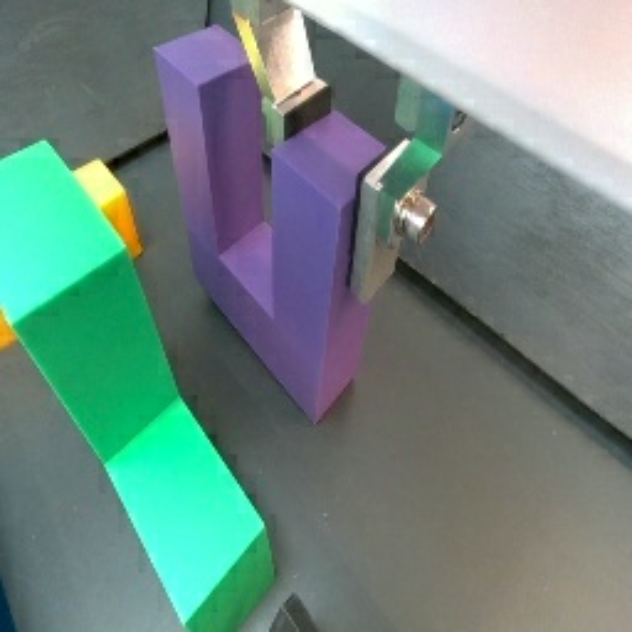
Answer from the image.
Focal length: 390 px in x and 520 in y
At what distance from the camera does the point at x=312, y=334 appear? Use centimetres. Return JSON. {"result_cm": 16.8}
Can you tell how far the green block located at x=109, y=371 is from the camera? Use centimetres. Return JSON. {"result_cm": 11.6}
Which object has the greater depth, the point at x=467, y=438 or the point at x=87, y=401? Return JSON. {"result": "point at x=467, y=438"}
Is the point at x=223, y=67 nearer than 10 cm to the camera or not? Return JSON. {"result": false}
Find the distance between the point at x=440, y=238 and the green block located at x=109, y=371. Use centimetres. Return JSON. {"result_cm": 17.9}
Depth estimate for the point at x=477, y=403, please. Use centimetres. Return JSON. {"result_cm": 19.5}
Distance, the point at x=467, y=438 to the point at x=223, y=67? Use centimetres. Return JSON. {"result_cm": 16.8}
